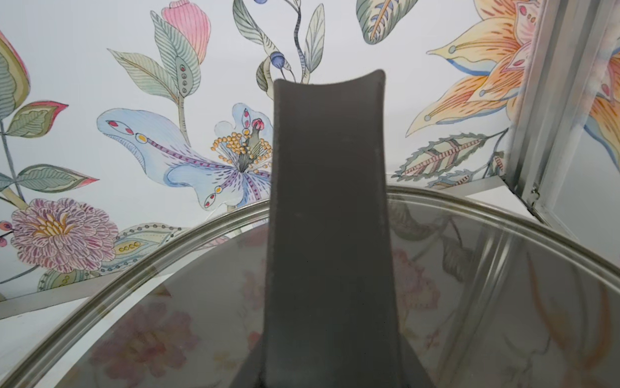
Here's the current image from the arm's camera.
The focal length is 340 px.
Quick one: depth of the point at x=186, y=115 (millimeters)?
287 mm
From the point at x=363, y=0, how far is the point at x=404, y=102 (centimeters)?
9.6 cm
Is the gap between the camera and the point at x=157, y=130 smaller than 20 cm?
no
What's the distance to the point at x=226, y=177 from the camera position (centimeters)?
33.1 cm
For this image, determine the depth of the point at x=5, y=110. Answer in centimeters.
26.6 cm
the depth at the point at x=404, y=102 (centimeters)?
30.4 cm
